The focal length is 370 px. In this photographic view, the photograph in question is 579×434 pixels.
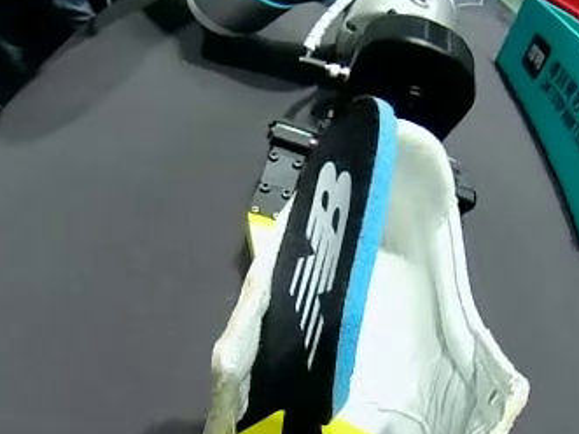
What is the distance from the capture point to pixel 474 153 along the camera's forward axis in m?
0.332

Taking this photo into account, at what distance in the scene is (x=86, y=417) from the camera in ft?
0.517

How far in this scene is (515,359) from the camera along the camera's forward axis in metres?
0.204

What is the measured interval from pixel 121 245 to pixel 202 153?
98mm

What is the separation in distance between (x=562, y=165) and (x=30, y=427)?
51.2 cm

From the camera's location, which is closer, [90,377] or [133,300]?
[90,377]

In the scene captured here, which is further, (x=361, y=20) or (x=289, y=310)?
(x=361, y=20)

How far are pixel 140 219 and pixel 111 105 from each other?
0.494 ft

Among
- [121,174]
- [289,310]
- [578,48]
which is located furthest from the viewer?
[578,48]

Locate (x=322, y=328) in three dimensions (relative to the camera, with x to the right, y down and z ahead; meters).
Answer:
(0.009, 0.030, 0.098)

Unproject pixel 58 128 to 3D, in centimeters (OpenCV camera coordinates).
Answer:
(-21.4, -9.1, 29.4)

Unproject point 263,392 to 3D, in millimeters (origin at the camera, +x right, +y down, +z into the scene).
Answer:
(-9, 57, 110)

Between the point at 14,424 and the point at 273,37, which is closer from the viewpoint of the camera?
the point at 14,424

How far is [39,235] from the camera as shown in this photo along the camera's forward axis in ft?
0.734

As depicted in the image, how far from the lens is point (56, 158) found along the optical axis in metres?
0.270

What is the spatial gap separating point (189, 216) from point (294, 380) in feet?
0.552

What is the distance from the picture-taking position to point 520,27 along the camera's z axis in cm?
42.0

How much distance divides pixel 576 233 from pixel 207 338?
0.349m

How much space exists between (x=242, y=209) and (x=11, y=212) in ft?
0.614

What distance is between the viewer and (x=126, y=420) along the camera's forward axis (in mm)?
161

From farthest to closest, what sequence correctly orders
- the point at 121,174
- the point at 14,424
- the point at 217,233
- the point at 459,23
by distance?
the point at 459,23 → the point at 121,174 → the point at 217,233 → the point at 14,424

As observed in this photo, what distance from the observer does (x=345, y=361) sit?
92 mm

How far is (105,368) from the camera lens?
17.7 centimetres
